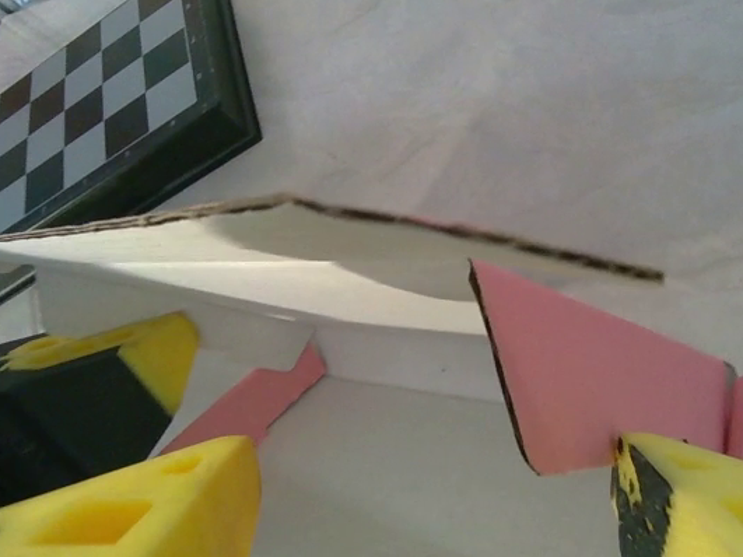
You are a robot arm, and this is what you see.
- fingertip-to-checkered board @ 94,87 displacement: left by 253 millimeters, up by 5 millimeters and forward by 359 millimeters
